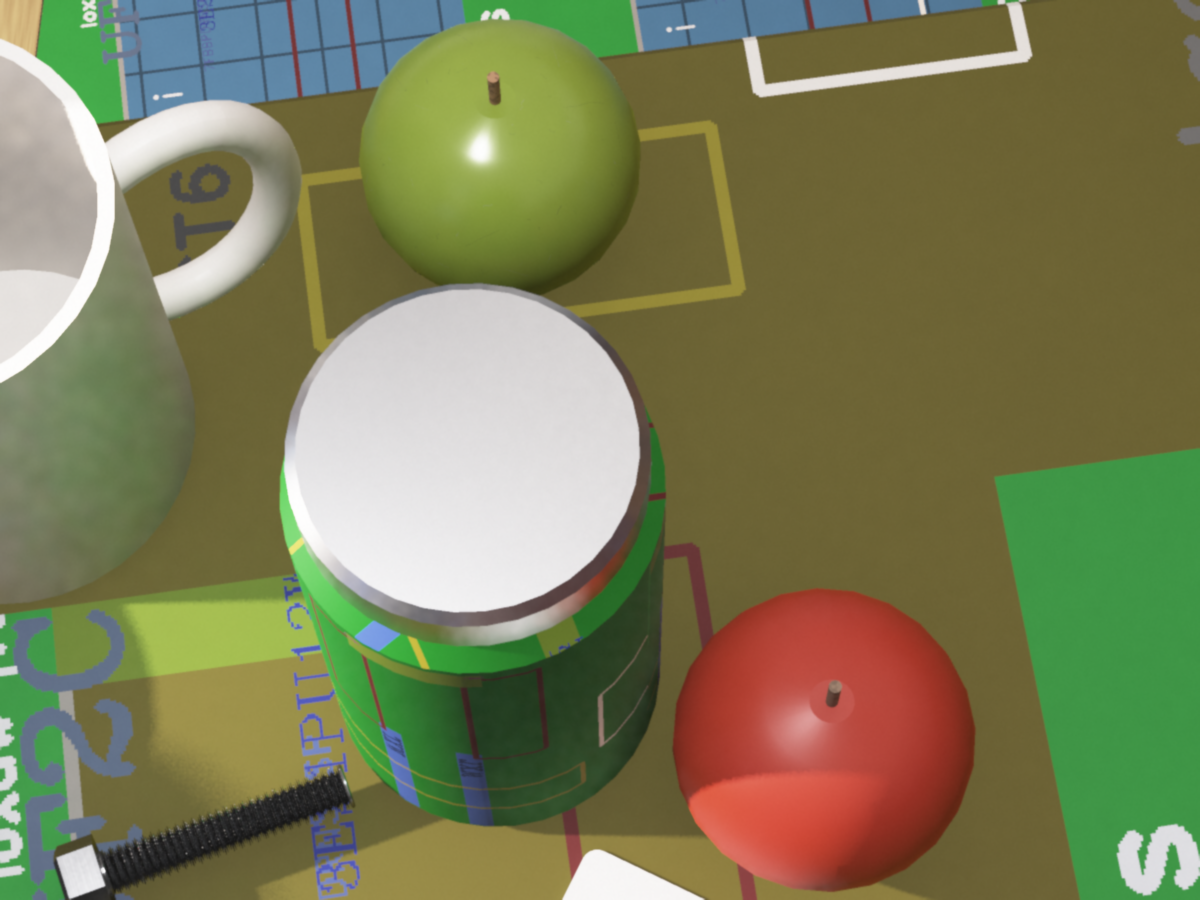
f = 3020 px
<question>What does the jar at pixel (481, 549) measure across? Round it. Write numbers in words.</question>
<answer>seven centimetres</answer>
